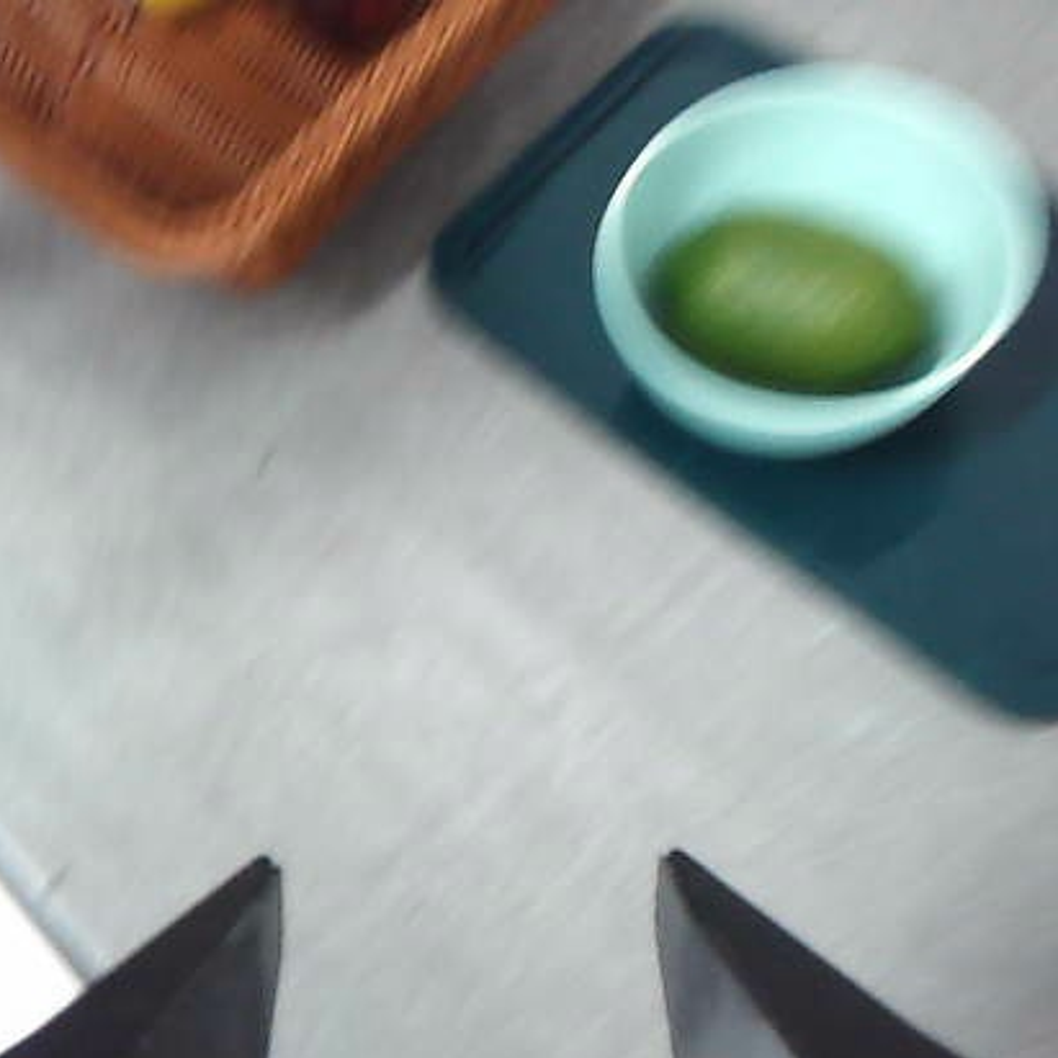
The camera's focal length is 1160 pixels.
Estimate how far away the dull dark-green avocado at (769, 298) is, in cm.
35.5
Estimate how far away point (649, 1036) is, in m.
0.32
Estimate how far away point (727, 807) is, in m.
0.34
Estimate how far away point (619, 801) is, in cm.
34.7
